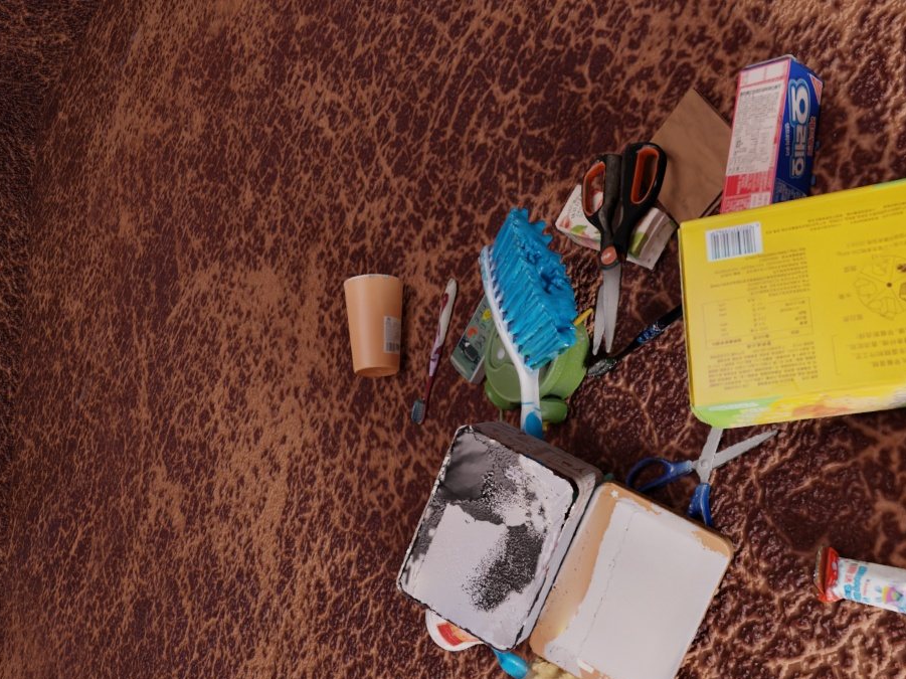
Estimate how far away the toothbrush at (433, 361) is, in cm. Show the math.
Edges: (453, 279), (415, 423)
True span across the view ≈ 18.6 cm
Span in the image = √((453 − 415)² + (423 − 279)²) = 149 px
Focal length ≈ 920 px
Distance = focal length × true span ÷ span in the image = 920 × 18.6 ÷ 149 = 114.8 cm
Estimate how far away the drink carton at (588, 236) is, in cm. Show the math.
Edges: (563, 207), (666, 243)
True span across the view ≈ 11.2 cm
Span in the image = √((666 − 563)² + (243 − 207)²) = 109 px
Distance = focal length × true span ÷ span in the image = 920 × 11.2 ÷ 109 = 94.5 cm
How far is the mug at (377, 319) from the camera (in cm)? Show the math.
Edges: (373, 274), (373, 377)
True span across the view ≈ 13.6 cm
Span in the image = 377 − 274 = 103 px
Distance = focal length × true span ÷ span in the image = 920 × 13.6 ÷ 103 = 121.5 cm
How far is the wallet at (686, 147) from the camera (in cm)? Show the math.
Edges: (695, 88), (675, 220)
True span across the view ≈ 13.0 cm
Span in the image = √((695 − 675)² + (220 − 88)²) = 134 px
Distance = focal length × true span ÷ span in the image = 920 × 13.0 ÷ 134 = 89.3 cm
